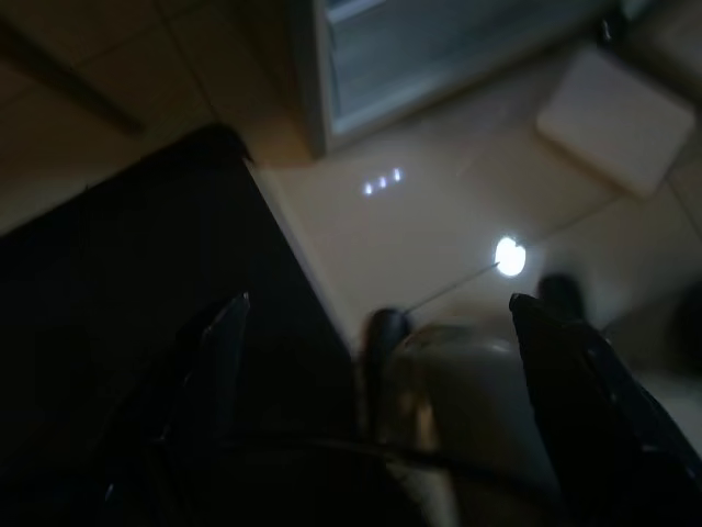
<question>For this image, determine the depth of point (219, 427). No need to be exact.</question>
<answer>Roughly 9 centimetres.</answer>
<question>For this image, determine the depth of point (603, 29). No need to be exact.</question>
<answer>Roughly 66 centimetres.</answer>
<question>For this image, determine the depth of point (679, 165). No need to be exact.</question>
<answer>Roughly 69 centimetres.</answer>
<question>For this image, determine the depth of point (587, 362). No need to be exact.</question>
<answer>Roughly 8 centimetres.</answer>
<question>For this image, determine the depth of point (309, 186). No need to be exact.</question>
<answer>Roughly 65 centimetres.</answer>
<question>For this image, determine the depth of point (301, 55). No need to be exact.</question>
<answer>Roughly 38 centimetres.</answer>
